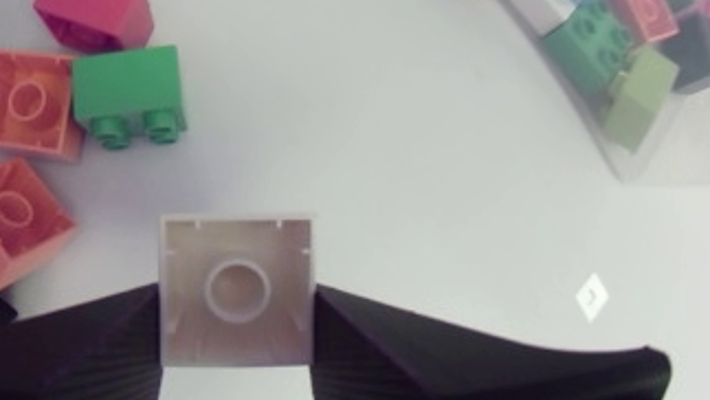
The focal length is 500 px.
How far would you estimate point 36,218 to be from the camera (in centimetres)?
13.1

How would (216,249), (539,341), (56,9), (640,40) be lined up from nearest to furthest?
(216,249)
(56,9)
(640,40)
(539,341)

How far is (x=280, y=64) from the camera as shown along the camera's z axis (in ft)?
0.559

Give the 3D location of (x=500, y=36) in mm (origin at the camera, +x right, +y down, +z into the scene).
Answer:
(63, -66, 197)

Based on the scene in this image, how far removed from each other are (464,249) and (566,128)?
7.2 cm

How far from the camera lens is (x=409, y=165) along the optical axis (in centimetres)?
18.0

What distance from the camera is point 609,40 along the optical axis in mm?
159

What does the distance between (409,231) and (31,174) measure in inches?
5.08

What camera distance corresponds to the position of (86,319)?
0.215 ft

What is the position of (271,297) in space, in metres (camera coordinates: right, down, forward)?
(-0.016, 0.019, 0.097)

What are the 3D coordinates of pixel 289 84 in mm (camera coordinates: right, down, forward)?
(-22, -40, 171)

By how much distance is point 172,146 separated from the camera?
6.20 inches

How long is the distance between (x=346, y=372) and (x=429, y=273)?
105 mm

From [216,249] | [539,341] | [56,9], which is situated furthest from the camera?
[539,341]

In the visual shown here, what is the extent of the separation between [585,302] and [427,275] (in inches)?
3.11

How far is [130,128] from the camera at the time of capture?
0.140 m

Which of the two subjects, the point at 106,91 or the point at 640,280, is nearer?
the point at 106,91

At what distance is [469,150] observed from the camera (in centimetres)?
18.7

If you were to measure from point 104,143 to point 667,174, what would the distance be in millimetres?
210

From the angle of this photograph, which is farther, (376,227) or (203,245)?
(376,227)

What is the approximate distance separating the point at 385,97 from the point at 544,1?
0.075m

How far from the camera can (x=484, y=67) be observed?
0.634ft

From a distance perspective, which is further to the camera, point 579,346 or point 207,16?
point 579,346
